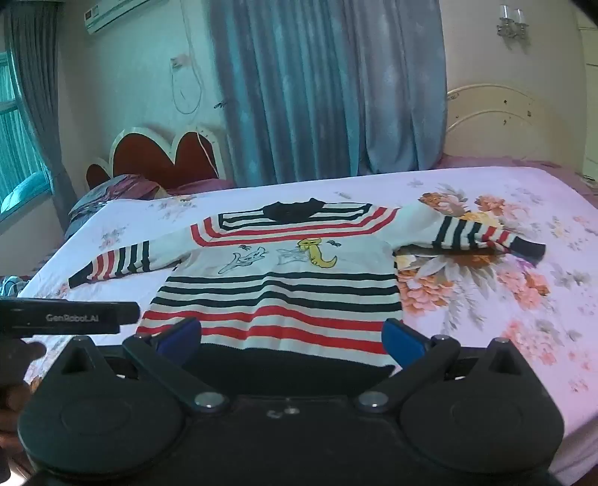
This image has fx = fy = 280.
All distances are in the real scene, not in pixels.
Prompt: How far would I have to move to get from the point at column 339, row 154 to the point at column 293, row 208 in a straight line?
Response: I'd say 122.7 cm.

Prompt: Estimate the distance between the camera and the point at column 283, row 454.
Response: It's roughly 4.1 cm from the lens.

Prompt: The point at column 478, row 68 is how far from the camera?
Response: Roughly 124.9 cm from the viewpoint.

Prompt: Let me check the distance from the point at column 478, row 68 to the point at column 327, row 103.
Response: Roughly 112.9 cm in a straight line.

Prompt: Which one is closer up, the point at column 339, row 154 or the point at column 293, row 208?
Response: Looks like the point at column 293, row 208.

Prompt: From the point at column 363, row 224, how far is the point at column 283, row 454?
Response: About 56.0 cm, straight-line.

